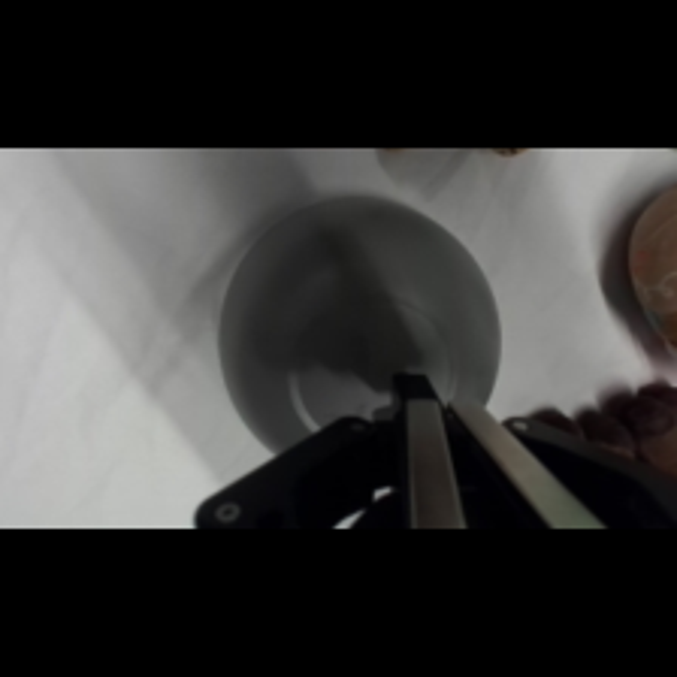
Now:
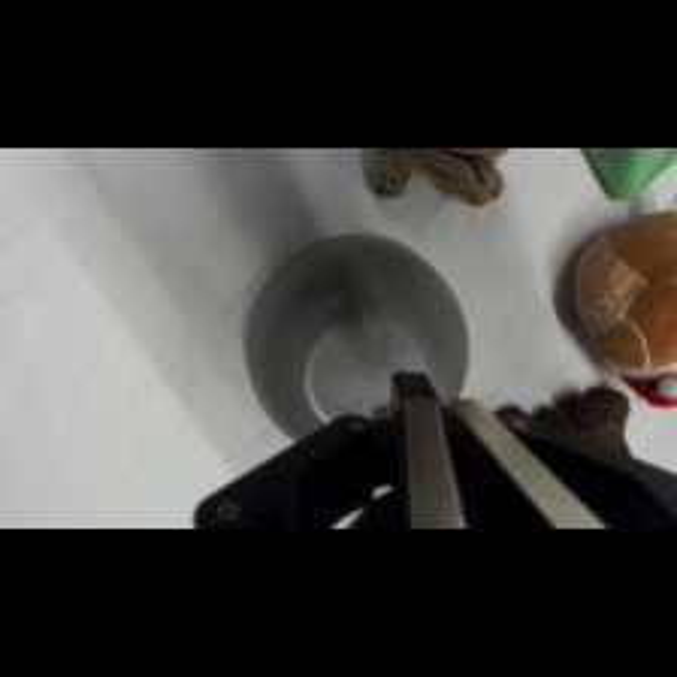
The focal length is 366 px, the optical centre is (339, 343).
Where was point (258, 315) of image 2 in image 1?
[235, 298]
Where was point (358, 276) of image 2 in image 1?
[357, 243]
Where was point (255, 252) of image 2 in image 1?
[232, 221]
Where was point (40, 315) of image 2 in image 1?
out of view
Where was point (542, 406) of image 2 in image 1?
[586, 409]
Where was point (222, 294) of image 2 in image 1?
[193, 274]
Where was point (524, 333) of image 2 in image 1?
[564, 319]
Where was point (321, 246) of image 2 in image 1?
[312, 210]
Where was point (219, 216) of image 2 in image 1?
[186, 176]
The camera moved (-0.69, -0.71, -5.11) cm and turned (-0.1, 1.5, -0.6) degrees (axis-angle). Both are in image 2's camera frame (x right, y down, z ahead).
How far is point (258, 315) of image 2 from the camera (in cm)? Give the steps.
Match in image 1: (235, 298)
Lens distortion: small
Corrected for the turn = (235, 298) rotated by (0.1, -1.5, 0.6) degrees = (225, 296)
Shift in x = 225 - 258 = -33 px
Pixels from centre = 225 - 339 = -114 px
Depth = (focal length * move right - pixels from centre * move ahead) / shift = (366 * (-0.69) - (-114) * (-5.11)) / (-33) = (-252.54 - 582.54) / (-33) = -835.08 / (-33) = 25.3 cm
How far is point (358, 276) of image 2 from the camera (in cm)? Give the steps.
Match in image 1: (357, 243)
Lens distortion: small
Corrected for the turn = (357, 243) rotated by (0.1, -1.5, 0.6) degrees = (348, 243)
Shift in y = 243 - 276 = -33 px
Pixels from centre = 243 - 343 = -100 px
Depth = (focal length * move down - pixels from centre * move ahead) / shift = (366 * (-0.71) - (-100) * (-5.11)) / (-33) = (-259.86 - 511) / (-33) = -770.86 / (-33) = 23.4 cm
